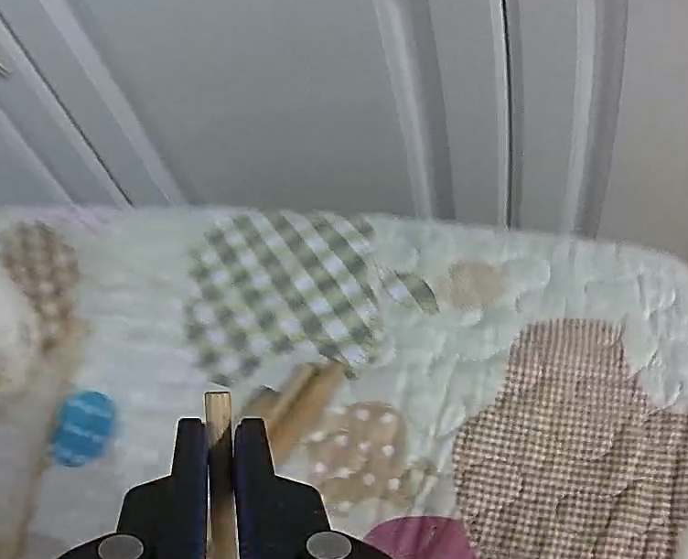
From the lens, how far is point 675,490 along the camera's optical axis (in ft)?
0.605

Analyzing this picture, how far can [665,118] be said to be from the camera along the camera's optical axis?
0.448 m

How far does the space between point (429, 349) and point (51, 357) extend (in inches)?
7.93

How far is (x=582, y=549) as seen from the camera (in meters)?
0.182

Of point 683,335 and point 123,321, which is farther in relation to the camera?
point 123,321

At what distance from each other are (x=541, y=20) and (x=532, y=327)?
0.282 meters

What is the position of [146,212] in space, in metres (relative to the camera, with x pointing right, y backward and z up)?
(-0.120, -0.331, 0.042)

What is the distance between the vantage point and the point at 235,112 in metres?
0.518

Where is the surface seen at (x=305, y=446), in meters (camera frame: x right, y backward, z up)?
(-0.015, -0.229, -0.069)

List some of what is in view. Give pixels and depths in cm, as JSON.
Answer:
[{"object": "quilted cloth", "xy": [568, 377], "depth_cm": 22.3}]

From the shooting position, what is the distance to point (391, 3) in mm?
405

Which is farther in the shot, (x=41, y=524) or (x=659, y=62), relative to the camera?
(x=659, y=62)

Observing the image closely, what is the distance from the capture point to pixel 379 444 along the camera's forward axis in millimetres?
224

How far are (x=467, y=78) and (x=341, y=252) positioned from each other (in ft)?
0.848

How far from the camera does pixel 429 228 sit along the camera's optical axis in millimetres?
281

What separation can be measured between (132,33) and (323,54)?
17.1 cm

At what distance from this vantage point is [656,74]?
0.412m

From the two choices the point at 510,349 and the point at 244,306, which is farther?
the point at 244,306
